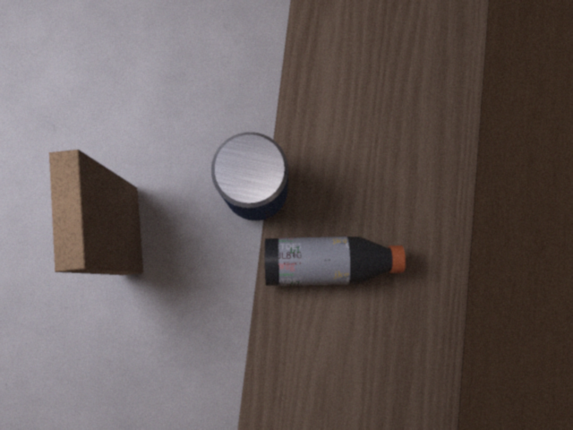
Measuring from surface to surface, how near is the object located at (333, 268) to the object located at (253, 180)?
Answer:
Roughly 1 inch
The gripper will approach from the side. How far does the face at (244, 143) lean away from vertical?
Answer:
Roughly 90°
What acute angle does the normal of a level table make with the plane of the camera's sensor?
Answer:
Roughly 82°
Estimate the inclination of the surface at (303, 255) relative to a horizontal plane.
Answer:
Roughly 11°
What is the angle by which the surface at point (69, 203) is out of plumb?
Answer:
Roughly 90°
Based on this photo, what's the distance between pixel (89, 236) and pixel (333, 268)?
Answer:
Roughly 9 inches
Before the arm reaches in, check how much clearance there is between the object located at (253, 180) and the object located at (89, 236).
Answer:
Roughly 4 inches
